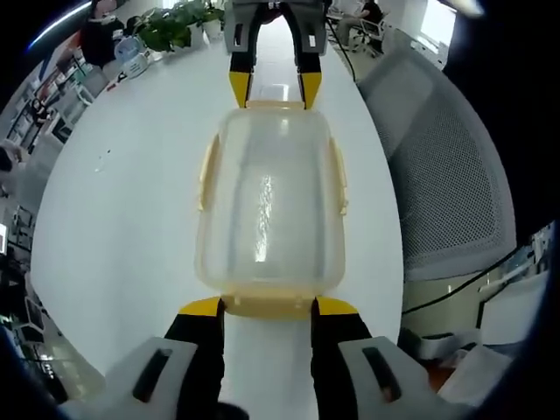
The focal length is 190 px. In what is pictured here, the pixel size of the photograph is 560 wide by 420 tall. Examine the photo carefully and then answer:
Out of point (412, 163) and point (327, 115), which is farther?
point (327, 115)

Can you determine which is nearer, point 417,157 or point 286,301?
point 286,301

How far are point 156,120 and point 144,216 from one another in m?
0.246

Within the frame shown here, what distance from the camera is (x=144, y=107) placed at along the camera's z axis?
358 mm

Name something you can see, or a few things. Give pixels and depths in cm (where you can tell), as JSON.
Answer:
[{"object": "clear plastic food container", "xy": [269, 201]}, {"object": "grey mesh chair", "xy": [446, 165]}, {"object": "white round worktop", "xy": [122, 218], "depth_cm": 24.2}]

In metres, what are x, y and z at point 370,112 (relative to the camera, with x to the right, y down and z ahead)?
(0.215, -0.229, 0.341)

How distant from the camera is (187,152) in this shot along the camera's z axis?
0.279 m

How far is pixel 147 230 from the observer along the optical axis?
23.3cm

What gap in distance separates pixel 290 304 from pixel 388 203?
0.684 feet

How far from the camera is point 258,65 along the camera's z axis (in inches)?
15.17

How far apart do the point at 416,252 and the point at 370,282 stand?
9.0 centimetres

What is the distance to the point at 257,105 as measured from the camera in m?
0.177

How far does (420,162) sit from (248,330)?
350 millimetres

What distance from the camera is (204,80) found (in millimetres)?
370

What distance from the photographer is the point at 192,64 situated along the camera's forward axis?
432 millimetres

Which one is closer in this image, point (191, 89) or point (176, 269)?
point (176, 269)

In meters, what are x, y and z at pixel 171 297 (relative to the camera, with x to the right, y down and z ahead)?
(-0.139, 0.112, 0.200)

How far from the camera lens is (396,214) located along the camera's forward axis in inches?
8.96
